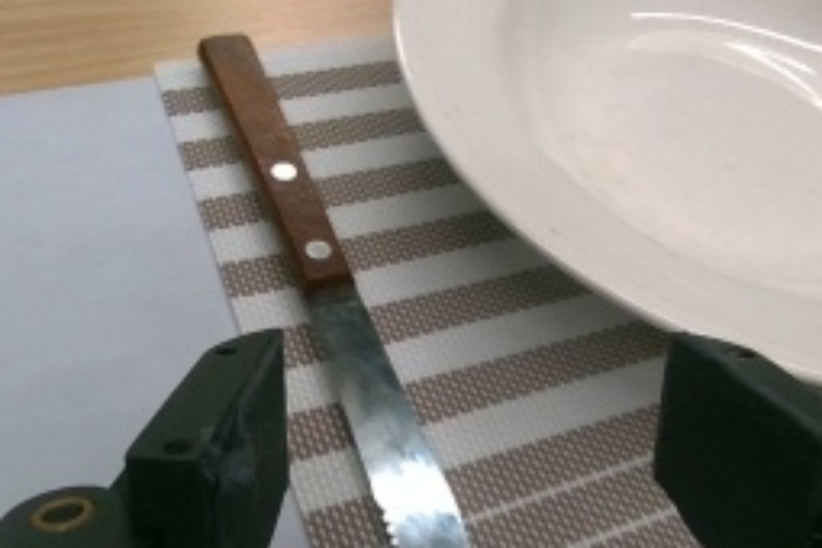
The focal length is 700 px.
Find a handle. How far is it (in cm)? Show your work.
Position in the image: (269, 143)
Endpoints: (251, 173), (298, 152)
Size in the image = sqrt((298 - 251)**2 + (173 - 152)**2) = 51 px
Physical size ~ 1.4 cm
Distance from the camera = focal length * physical size / size in the image = 700 * 1.4 / 51 = 19.2 cm
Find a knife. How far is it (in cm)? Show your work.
Position in the image: (411, 491)
Endpoints: (345, 410), (402, 387)
Size in the image = sqrt((402 - 345)**2 + (410 - 387)**2) = 61 px
Physical size ~ 1.4 cm
Distance from the camera = focal length * physical size / size in the image = 700 * 1.4 / 61 = 16.1 cm
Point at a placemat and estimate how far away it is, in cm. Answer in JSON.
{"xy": [530, 362], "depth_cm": 17.0}
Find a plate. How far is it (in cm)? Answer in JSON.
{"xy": [784, 156], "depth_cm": 21.0}
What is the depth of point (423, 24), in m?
0.180
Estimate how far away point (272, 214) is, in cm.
17.8
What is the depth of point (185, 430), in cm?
7.5
